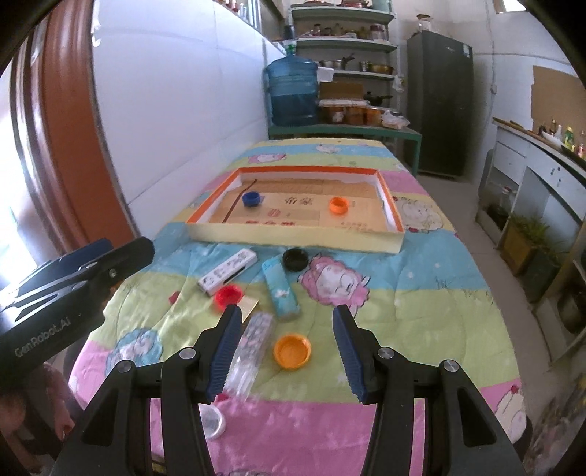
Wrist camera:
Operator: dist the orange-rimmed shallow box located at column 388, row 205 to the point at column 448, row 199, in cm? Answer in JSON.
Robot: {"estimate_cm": 163.1}
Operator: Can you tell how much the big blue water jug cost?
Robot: No, I can't tell its price from what I see.
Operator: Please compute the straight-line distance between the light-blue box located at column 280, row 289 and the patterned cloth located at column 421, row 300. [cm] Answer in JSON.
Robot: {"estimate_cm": 15.3}
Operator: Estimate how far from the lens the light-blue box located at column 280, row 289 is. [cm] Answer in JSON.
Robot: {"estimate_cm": 22.7}
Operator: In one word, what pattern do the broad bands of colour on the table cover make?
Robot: Stripes
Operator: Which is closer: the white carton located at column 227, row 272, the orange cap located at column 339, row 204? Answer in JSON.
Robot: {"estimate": "white carton"}
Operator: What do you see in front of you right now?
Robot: I see a table with a colourful striped cover, holding a shallow wooden tray and several small caps and boxes, with a water jug, kitchen shelves and a dark cabinet behind it.
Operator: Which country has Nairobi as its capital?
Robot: Nairobi is the capital of Kenya.
